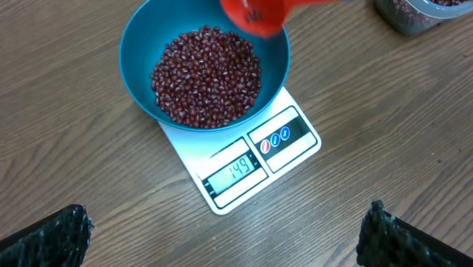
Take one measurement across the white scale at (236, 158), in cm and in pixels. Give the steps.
Actual size ≈ 15.1 cm
Edge pixels: (188, 172), (295, 103)
Size in the image = √((295 - 188)² + (172 - 103)²) = 127 px
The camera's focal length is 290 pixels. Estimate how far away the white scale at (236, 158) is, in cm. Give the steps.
Distance from the camera = focal length · actual size / size in the image = 290 · 15.1 / 127 = 34.5 cm
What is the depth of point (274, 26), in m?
0.250
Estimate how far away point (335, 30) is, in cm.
41.1
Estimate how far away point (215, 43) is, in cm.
33.5
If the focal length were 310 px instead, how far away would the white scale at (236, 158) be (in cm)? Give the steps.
Distance from the camera = focal length · actual size / size in the image = 310 · 15.1 / 127 = 36.9 cm
